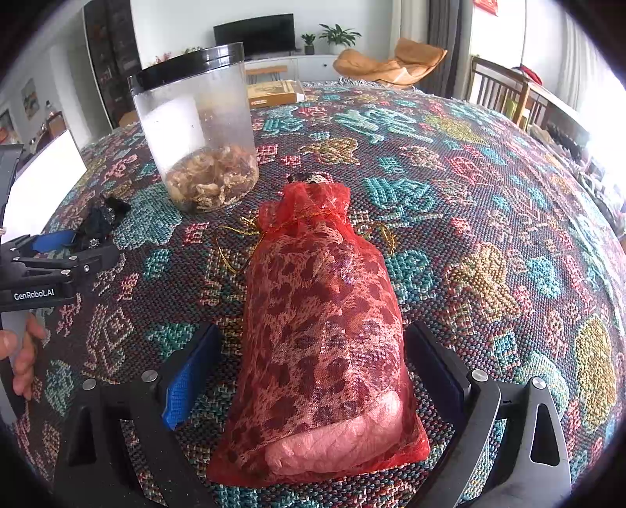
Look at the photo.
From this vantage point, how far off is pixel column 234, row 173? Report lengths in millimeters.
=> Roughly 167 millimeters.
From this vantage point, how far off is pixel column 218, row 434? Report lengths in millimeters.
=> Roughly 83 millimeters.
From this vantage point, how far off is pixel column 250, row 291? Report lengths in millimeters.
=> Roughly 91 millimeters.
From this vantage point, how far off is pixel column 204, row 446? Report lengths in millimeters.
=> Roughly 78 millimeters.
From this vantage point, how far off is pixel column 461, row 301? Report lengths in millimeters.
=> Roughly 117 millimeters.
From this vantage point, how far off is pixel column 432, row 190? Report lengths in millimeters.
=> Roughly 177 millimeters.
